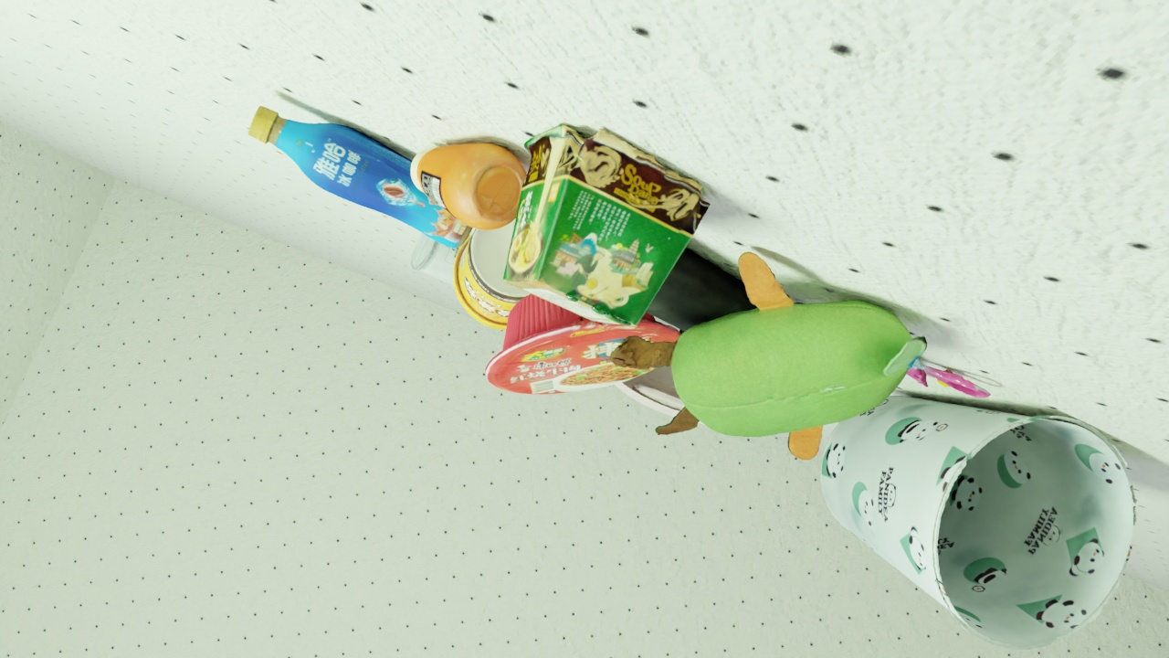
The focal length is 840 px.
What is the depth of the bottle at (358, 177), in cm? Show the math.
Endpoints: (251, 122), (467, 230)
Actual span ≈ 23.0 cm
Span in pixels = sqrt((467 - 251)^2 + (230 - 122)^2) = 241 px
Depth = focal length * actual span / span in pixels = 840 * 23.0 / 241 = 80.2 cm
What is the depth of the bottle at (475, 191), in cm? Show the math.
Endpoints: (410, 176), (525, 176)
Actual span ≈ 9.5 cm
Span in pixels = 525 - 410 = 115 px
Depth = focal length * actual span / span in pixels = 840 * 9.5 / 115 = 69.4 cm
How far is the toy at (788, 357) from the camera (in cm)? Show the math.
Endpoints: (611, 359), (925, 343)
Actual span ≈ 26.4 cm
Span in pixels = sqrt((925 - 611)^2 + (359 - 343)^2) = 314 px
Depth = focal length * actual span / span in pixels = 840 * 26.4 / 314 = 70.6 cm
